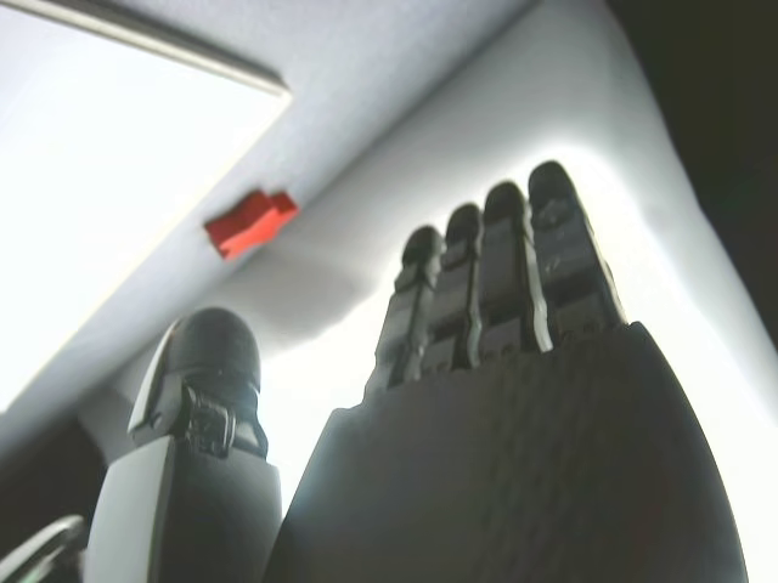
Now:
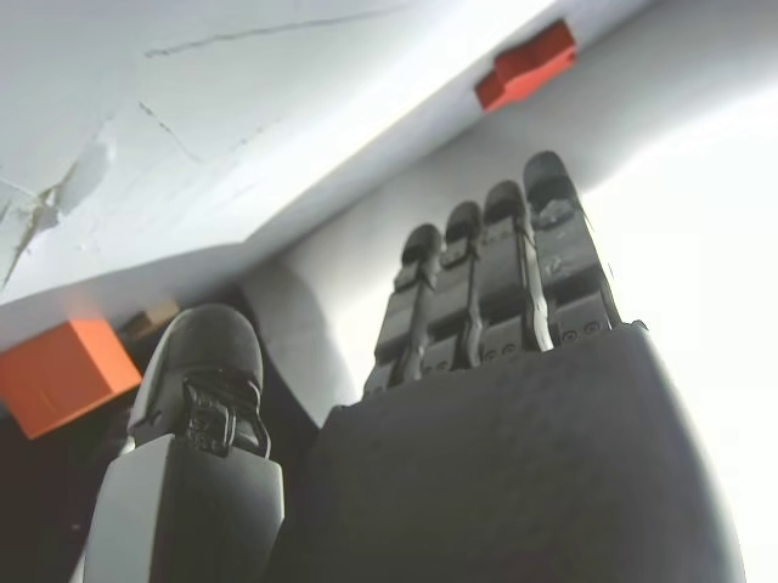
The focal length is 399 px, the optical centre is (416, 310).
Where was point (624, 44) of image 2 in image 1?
[364, 177]
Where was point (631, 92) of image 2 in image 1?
[381, 215]
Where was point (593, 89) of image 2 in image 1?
[351, 213]
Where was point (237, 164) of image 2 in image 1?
out of view
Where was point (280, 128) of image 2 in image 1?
out of view
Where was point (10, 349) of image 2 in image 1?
out of view
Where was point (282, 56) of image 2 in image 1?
out of view
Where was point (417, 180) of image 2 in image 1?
[222, 299]
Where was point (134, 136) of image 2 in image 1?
out of view
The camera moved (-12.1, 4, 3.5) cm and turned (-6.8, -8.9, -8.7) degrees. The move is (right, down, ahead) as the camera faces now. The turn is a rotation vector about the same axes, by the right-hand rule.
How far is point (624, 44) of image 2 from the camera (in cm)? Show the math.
Same point in image 1: (364, 177)
Lens distortion: small
Corrected for the turn = (364, 177) rotated by (6.8, 8.9, 8.7) degrees = (450, 121)
Disparity in x = 450 - 624 = -174 px
Pixels from centre = 450 - 416 = 34 px
Depth = (focal length * move right - pixels from centre * move ahead) / disparity = (399 * (-12.1) - 34 * 3.5) / (-174) = (-4827.9 - 119) / (-174) = -4946.9 / (-174) = 28.4 cm
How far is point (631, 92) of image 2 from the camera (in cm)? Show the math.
Same point in image 1: (381, 215)
Lens distortion: small
Corrected for the turn = (381, 215) rotated by (6.8, 8.9, 8.7) degrees = (462, 164)
Disparity in x = 462 - 631 = -169 px
Pixels from centre = 462 - 416 = 46 px
Depth = (focal length * move right - pixels from centre * move ahead) / disparity = (399 * (-12.1) - 46 * 3.5) / (-169) = (-4827.9 - 161) / (-169) = -4988.9 / (-169) = 29.5 cm
